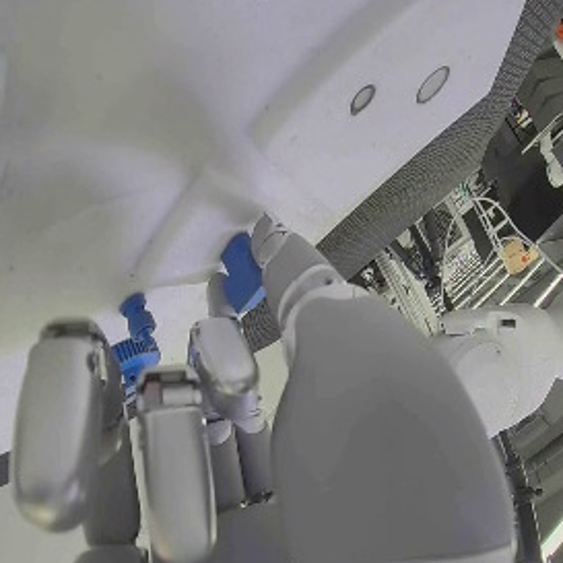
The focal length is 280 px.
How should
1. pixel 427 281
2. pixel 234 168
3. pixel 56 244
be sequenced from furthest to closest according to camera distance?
pixel 427 281, pixel 234 168, pixel 56 244

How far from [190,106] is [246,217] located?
6.5 centimetres

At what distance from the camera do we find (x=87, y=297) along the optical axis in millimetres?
102

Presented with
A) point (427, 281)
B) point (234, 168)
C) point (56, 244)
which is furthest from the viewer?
point (427, 281)

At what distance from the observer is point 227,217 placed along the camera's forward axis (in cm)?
12.6

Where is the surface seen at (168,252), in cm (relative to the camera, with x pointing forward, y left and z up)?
(11.8, 5.0, 1.1)

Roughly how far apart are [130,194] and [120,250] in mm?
23

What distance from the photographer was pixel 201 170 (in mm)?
94

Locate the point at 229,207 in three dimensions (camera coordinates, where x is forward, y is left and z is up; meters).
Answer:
(0.122, 0.023, 0.026)

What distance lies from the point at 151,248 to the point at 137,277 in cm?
1.7

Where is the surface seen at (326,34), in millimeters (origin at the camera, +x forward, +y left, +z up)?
(75, -13, 62)

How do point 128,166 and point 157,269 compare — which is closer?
point 128,166

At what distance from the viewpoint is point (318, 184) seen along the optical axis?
5.96 inches

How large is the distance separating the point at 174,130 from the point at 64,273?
0.055m

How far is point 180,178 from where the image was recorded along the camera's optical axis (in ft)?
0.298

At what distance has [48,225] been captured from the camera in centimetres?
6.5

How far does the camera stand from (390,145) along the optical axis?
0.161 m

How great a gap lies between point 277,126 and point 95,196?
62mm

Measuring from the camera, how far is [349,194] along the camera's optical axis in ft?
0.631

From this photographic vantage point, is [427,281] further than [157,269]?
Yes

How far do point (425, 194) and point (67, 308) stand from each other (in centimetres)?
43.7

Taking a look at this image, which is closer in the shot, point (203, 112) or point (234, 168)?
point (203, 112)

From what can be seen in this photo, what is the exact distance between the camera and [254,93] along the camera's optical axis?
0.268 ft
